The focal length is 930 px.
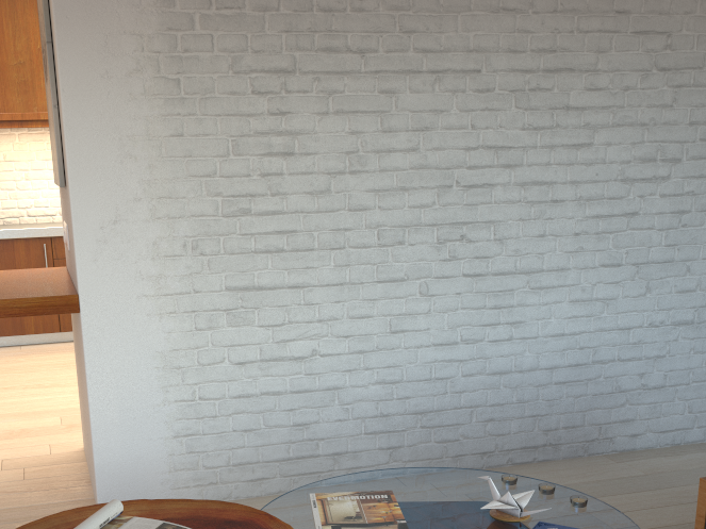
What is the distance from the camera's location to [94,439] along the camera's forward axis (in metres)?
3.60

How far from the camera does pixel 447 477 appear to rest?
2.91 metres

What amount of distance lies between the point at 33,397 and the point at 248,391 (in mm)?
2385

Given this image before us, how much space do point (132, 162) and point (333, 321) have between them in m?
1.03

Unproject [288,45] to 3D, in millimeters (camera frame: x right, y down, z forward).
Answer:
(-253, -817, 3710)

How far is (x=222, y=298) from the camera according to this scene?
3719 millimetres

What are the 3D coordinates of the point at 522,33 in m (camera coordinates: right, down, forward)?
(0.67, -0.91, 4.03)

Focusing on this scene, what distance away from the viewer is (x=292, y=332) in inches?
151

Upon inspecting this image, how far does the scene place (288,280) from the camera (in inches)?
150

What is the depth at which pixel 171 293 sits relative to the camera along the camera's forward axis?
365 centimetres

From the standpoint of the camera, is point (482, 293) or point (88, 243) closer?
point (88, 243)

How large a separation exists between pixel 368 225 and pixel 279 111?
577 mm

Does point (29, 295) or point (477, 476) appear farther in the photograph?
point (29, 295)

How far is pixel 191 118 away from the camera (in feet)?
11.8

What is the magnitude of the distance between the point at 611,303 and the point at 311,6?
185 centimetres

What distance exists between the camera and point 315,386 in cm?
389

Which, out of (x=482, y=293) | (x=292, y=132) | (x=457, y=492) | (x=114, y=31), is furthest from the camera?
(x=482, y=293)

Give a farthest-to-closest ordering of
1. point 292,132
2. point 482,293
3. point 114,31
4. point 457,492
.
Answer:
1. point 482,293
2. point 292,132
3. point 114,31
4. point 457,492

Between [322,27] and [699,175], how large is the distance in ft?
6.06

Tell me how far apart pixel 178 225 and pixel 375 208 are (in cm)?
81

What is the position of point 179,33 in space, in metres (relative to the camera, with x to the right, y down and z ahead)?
(-0.64, -0.84, 3.57)

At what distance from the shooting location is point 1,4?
7.08 meters

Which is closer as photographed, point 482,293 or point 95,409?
point 95,409
